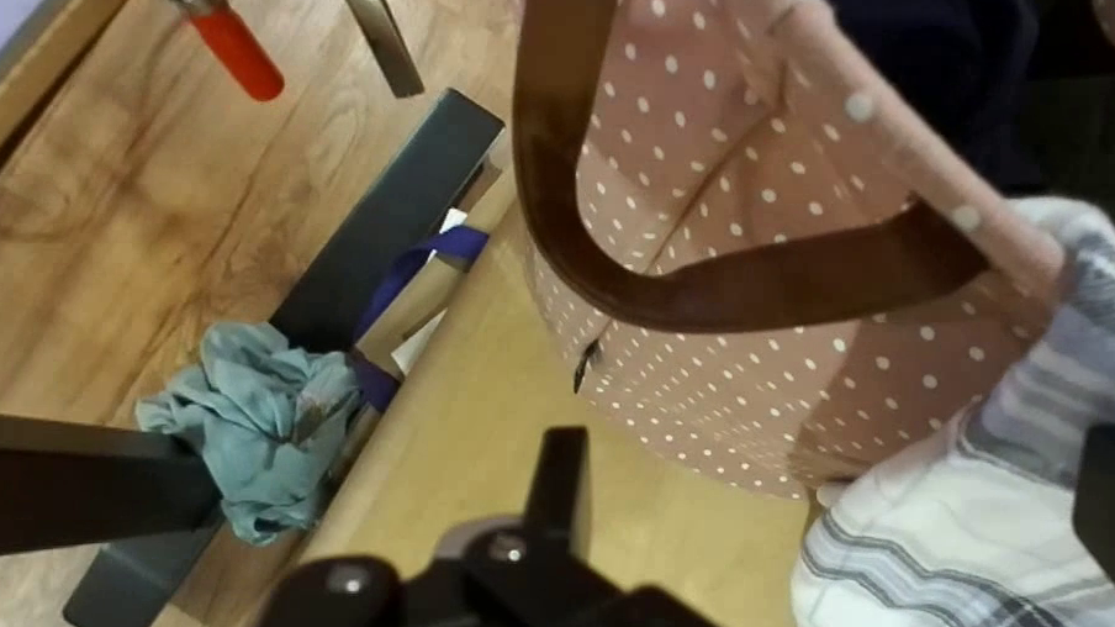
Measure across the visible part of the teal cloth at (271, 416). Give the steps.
Actual size ≈ 15.9 cm
Edge pixels: (213, 477), (333, 353)
Apparent size = √((333 - 213)² + (477 - 353)²) = 173 px
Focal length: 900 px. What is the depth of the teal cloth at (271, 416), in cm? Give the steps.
Distance = focal length · actual size / apparent size = 900 · 15.9 / 173 = 82.7 cm
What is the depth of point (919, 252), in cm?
16.7
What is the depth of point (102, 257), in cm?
102.1
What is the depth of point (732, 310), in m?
0.208
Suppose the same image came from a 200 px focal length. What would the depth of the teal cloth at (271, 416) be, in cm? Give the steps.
Distance = focal length · actual size / apparent size = 200 · 15.9 / 173 = 18.4 cm
